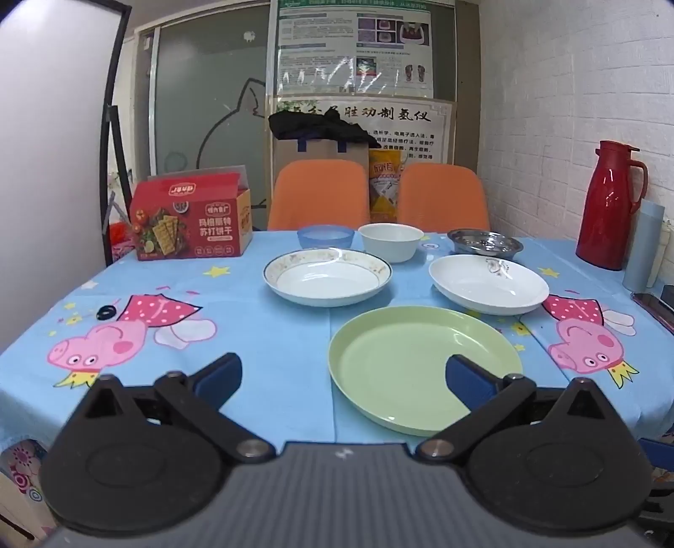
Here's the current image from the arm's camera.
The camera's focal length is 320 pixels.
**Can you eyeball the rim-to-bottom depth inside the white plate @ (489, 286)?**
27 millimetres

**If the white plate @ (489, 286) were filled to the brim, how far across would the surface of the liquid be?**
166 millimetres

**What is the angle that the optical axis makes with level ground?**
23°

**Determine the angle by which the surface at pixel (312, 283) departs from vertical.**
86°

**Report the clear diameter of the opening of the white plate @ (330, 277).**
162 millimetres

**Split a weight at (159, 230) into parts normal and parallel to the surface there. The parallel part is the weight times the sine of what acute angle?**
89°

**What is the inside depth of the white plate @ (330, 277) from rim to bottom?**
24 millimetres

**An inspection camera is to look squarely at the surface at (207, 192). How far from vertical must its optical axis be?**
47°

